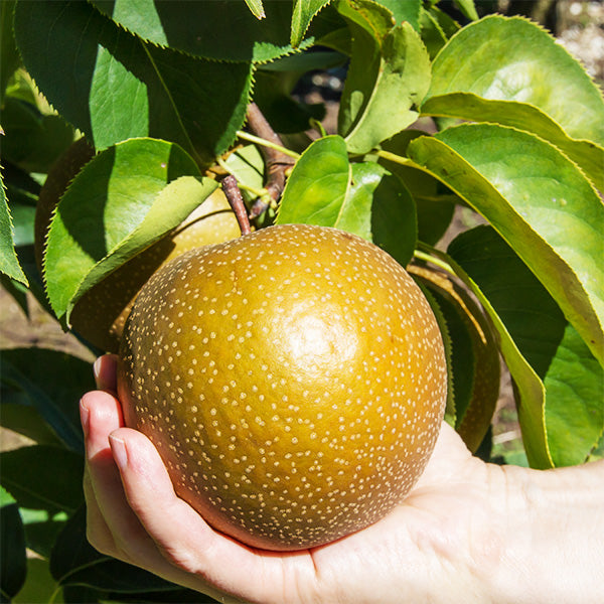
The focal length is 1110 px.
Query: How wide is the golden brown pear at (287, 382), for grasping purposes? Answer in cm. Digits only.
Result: 9
